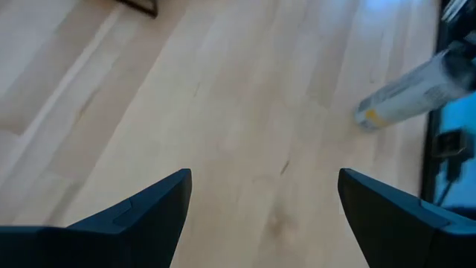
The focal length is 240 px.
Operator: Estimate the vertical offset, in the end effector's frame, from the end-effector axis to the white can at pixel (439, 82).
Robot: Up: 2.2 centimeters
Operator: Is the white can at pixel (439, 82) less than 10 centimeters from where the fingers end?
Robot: No
